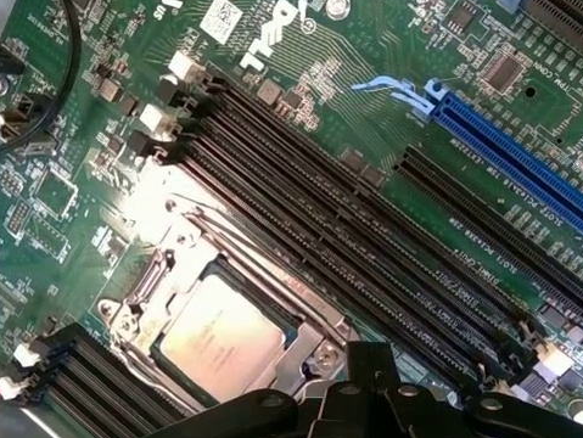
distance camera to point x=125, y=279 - 20 cm.
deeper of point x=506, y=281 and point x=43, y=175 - Point x=43, y=175.
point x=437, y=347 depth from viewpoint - 16 cm.
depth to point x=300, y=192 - 17 cm.
